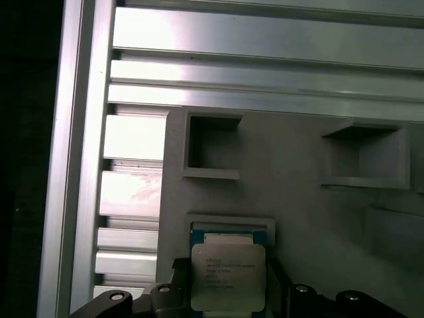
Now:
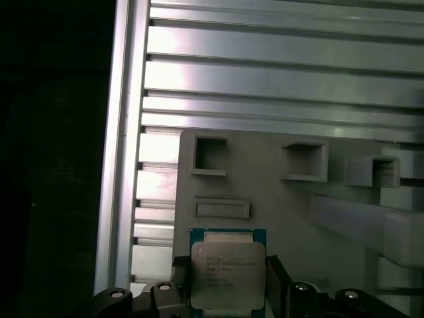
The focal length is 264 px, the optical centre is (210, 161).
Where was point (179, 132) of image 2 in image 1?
[165, 113]
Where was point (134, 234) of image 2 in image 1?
[97, 269]
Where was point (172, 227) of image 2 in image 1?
[154, 258]
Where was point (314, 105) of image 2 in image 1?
[368, 73]
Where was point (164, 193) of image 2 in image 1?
[143, 205]
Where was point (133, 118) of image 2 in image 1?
[96, 91]
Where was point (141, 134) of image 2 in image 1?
[108, 116]
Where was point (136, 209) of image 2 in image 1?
[100, 229]
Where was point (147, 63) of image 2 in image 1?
[117, 9]
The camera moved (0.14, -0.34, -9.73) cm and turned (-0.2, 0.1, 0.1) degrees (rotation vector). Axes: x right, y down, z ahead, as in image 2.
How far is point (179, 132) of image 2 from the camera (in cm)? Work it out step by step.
In image 1: (165, 113)
Lens distortion: small
Without the rotation = (165, 113) rotated by (0.2, -0.1, -0.1) degrees = (164, 112)
Shift in y = 112 - 132 = -20 px
Pixels from centre = 112 - 161 = -49 px
Depth = (focal length * move down - pixels from centre * move ahead) / shift = (264 * (-0.34) - (-49) * (-9.73)) / (-20) = (-89.76 - 476.77) / (-20) = -566.53 / (-20) = 28.3 cm
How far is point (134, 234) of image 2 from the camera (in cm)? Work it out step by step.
In image 1: (97, 269)
Lens distortion: small
Without the rotation = (97, 269) rotated by (0.2, -0.1, -0.1) degrees = (97, 268)
Shift in x = 97 - 134 = -37 px
Pixels from centre = 97 - 210 = -113 px
Depth = (focal length * move right - pixels from centre * move ahead) / shift = (264 * 0.14 - (-113) * (-9.73)) / (-37) = (36.96 - 1099.49) / (-37) = -1062.53 / (-37) = 28.7 cm
